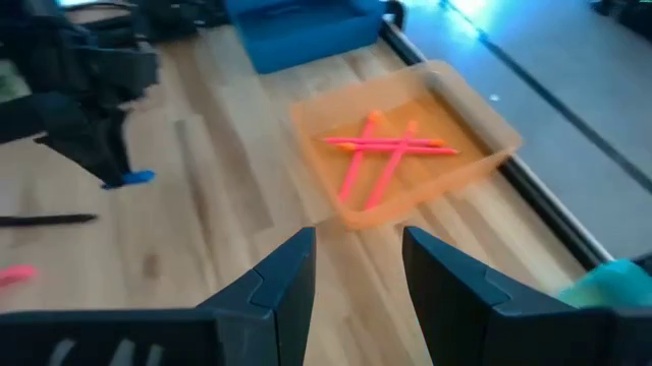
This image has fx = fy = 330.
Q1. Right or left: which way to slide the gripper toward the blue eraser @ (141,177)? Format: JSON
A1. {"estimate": "left"}

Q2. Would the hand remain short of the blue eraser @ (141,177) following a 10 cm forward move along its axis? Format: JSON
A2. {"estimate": true}

